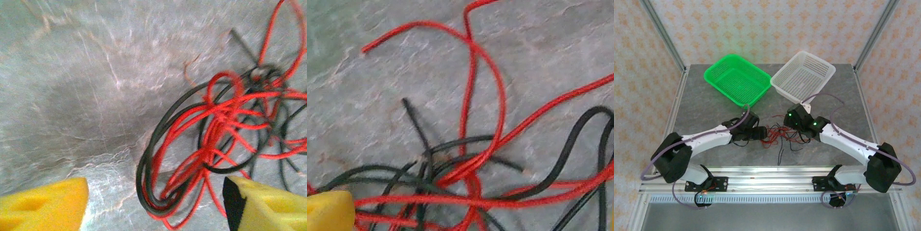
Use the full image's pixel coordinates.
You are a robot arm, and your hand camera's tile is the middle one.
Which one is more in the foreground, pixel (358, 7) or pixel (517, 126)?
pixel (517, 126)
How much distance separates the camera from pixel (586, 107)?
roughly 20.3cm
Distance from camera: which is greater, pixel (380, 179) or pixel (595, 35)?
pixel (380, 179)
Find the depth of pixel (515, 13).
roughly 21.9cm
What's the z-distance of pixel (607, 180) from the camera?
roughly 19.7cm
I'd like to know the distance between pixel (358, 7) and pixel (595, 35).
roughly 15.6cm
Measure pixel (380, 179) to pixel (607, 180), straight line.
roughly 13.0cm
